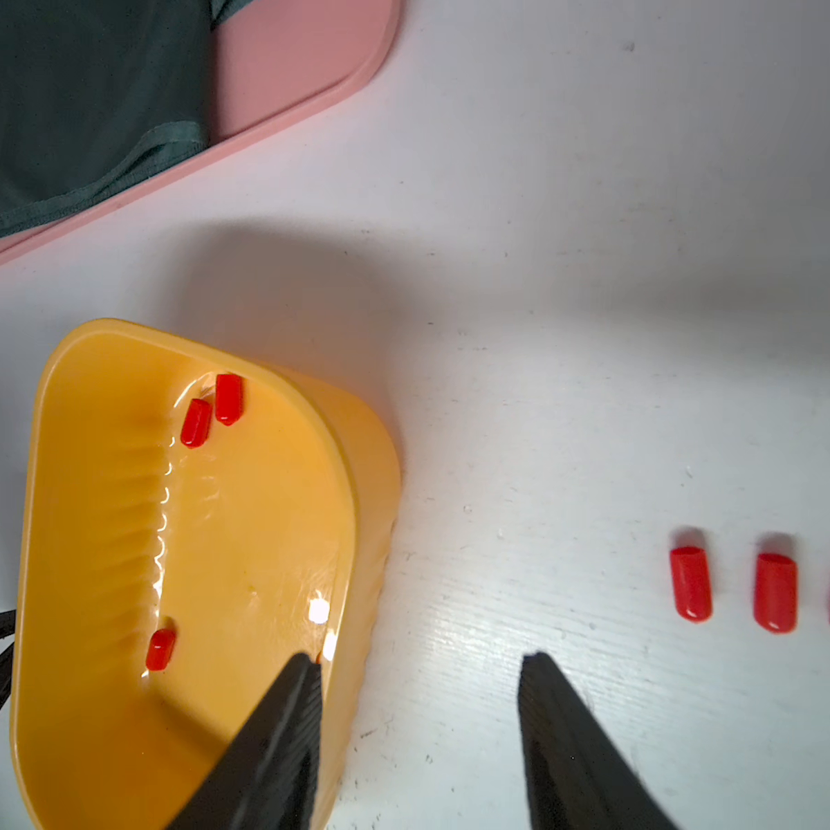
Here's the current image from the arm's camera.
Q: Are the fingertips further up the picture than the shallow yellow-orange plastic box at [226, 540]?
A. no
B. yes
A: A
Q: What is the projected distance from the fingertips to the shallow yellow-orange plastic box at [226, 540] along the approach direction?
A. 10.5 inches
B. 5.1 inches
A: B
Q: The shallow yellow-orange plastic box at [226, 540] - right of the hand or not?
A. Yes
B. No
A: B
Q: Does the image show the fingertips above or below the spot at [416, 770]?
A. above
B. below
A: A
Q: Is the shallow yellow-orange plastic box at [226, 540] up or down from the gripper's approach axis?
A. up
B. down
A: B
